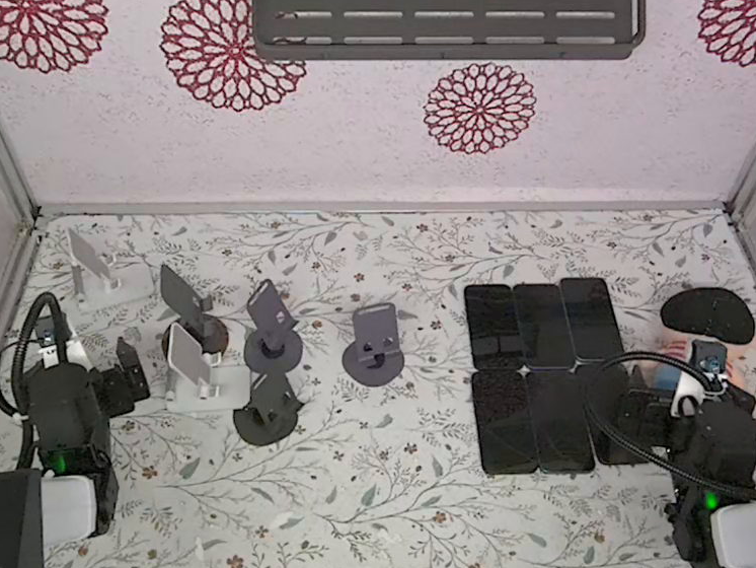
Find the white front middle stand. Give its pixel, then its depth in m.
(186, 358), 0.982 m
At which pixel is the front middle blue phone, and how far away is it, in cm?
(542, 310), 109.7 cm
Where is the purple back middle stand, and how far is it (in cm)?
(374, 358), 100.4 cm
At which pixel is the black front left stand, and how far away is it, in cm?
(273, 412), 95.2 cm
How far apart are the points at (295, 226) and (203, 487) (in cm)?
45.3
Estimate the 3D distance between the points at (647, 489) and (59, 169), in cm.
98.5
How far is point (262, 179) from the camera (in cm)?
125.3
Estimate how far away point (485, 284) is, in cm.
114.4
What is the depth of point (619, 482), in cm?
93.7
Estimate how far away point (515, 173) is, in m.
1.250
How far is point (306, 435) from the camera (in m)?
0.983
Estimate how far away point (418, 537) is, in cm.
89.6
